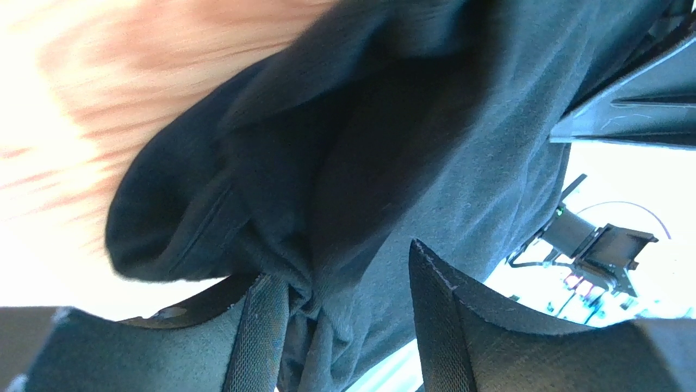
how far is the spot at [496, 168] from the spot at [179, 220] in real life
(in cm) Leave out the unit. 14.9
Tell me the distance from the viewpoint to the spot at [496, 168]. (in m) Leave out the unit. 0.182
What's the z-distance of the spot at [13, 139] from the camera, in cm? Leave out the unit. 6.8
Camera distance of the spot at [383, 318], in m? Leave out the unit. 0.194
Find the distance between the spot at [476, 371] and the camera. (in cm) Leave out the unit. 6.6
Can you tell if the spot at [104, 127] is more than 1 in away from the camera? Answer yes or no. yes
